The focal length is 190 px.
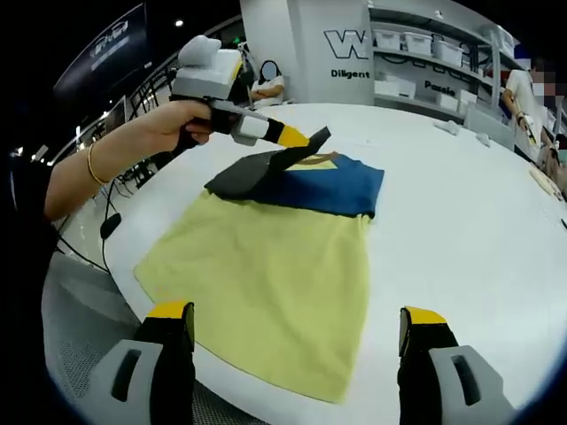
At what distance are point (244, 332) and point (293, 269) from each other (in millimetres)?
94

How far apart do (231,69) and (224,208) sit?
0.235 meters

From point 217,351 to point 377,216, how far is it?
277 mm

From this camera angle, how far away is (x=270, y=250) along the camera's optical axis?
24.4 cm

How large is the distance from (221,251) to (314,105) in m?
0.951

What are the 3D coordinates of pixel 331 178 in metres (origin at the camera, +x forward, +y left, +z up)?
(0.336, -0.072, 0.079)

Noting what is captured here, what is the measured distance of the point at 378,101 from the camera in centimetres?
186.5

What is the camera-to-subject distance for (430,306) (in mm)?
152

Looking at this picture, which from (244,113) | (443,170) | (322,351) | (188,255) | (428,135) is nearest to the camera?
(322,351)

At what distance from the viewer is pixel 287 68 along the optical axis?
1812 mm

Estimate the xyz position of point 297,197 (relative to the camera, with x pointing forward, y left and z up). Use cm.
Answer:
(31.0, -0.7, 4.0)

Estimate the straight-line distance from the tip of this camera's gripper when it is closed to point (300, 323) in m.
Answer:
0.066

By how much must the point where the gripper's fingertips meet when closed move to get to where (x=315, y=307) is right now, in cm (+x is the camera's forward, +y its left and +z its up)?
(5.3, -1.3, -3.6)

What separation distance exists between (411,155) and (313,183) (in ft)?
0.953

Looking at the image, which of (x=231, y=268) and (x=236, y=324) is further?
(x=231, y=268)

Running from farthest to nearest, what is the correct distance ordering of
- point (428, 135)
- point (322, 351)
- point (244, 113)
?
point (428, 135) → point (244, 113) → point (322, 351)

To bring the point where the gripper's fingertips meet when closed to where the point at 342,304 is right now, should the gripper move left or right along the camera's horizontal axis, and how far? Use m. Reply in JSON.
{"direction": "right", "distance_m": 0.041}

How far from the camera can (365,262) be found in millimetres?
207

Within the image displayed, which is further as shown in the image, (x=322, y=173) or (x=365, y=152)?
(x=365, y=152)

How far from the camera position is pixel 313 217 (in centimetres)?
27.4

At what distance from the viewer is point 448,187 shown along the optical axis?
285 millimetres

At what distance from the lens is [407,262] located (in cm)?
19.8

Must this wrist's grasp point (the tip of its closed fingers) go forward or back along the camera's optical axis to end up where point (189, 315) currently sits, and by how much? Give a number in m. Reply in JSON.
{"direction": "back", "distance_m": 0.043}

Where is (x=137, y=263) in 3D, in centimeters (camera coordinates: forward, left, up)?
(25.6, 29.3, -8.0)

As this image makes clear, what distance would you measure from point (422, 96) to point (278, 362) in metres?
2.897

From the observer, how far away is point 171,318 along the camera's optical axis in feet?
0.241

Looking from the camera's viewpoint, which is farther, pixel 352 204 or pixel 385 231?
pixel 352 204
